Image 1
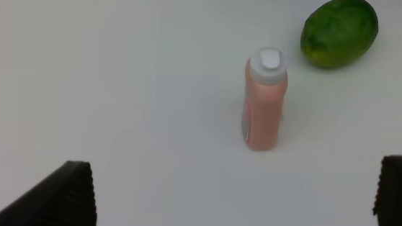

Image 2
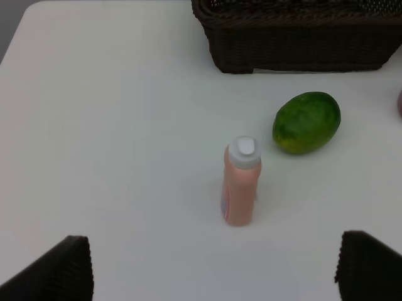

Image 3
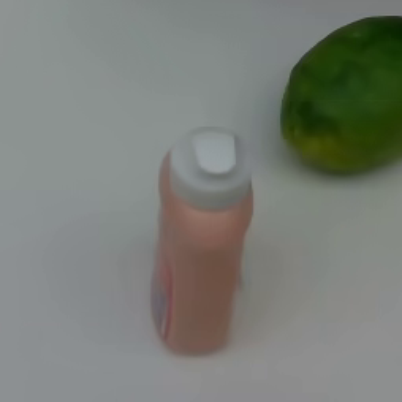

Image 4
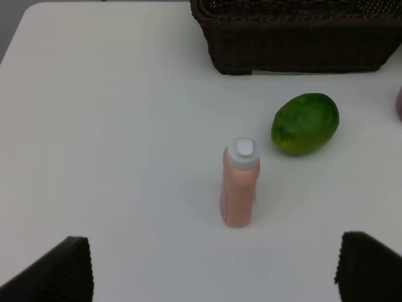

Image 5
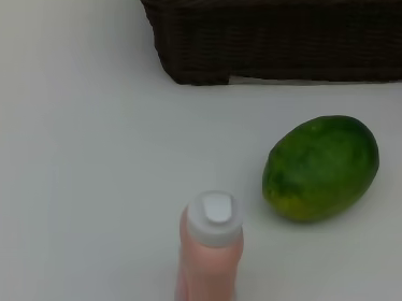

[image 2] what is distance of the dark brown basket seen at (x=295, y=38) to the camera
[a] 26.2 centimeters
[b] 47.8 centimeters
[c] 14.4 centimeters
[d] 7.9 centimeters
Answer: [b]
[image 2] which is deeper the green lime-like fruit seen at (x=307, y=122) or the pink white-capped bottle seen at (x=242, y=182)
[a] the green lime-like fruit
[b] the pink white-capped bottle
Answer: [a]
